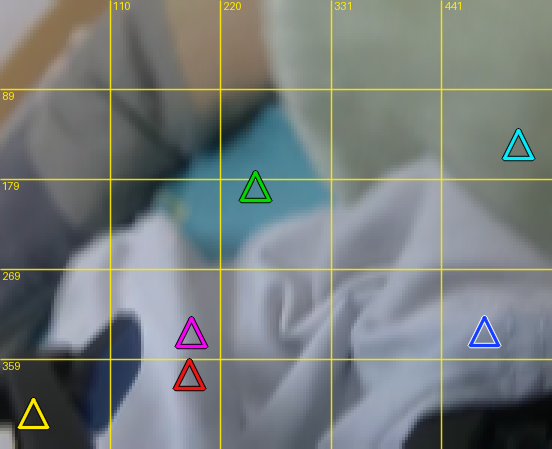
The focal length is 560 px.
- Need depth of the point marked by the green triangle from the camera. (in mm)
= 303
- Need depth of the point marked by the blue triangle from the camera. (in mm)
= 76
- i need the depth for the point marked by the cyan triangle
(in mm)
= 83
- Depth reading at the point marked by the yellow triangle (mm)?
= 71
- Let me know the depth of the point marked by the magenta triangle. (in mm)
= 181
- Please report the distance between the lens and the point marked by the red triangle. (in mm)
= 167
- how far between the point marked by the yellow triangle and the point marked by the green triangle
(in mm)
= 238
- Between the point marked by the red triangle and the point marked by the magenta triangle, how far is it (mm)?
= 18
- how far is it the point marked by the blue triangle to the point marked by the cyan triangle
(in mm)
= 30
